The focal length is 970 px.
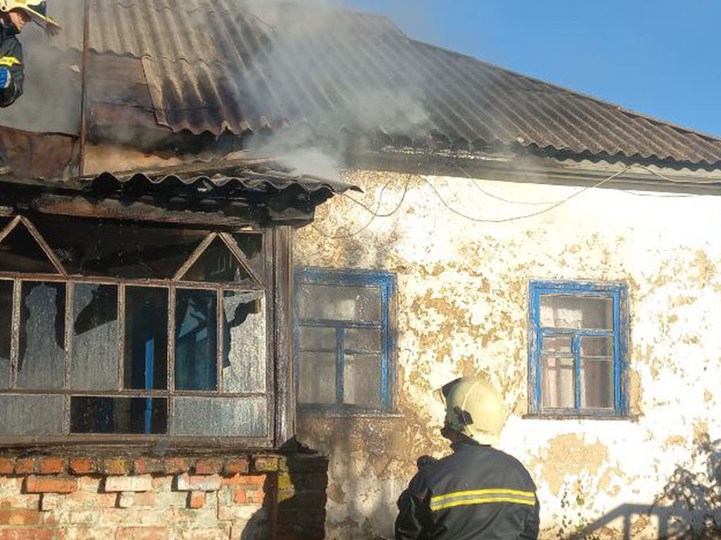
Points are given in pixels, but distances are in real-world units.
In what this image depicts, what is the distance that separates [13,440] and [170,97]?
4220 mm

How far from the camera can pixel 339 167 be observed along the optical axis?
9.25m

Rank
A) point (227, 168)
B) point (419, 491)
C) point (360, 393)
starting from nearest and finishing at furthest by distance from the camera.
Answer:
1. point (419, 491)
2. point (227, 168)
3. point (360, 393)

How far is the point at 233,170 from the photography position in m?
7.21

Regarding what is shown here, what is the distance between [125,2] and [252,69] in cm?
257

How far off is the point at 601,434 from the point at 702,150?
3.27 metres

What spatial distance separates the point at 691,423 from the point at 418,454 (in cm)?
316

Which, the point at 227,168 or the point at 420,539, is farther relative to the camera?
the point at 227,168

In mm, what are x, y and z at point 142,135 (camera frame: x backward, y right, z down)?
(-8264, -1898, -1168)

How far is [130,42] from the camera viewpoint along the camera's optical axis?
10.3 metres

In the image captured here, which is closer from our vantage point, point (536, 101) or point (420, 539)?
point (420, 539)

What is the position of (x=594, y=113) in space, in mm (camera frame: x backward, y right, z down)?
(-11462, 2737, -1844)

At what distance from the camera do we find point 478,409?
4.74 m

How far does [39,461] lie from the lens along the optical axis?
5.56m

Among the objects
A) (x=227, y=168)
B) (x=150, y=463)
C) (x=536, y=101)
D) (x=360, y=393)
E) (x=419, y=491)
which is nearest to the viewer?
(x=419, y=491)

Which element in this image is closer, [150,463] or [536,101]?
[150,463]

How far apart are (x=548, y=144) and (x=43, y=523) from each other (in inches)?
243

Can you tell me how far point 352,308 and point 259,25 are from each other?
478 cm

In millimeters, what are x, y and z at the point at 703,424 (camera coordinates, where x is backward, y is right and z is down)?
(-10547, 3617, 1635)

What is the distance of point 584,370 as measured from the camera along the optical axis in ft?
34.0

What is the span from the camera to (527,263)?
10.0 m

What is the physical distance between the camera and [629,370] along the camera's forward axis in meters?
10.3

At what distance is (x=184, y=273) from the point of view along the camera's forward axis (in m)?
6.45
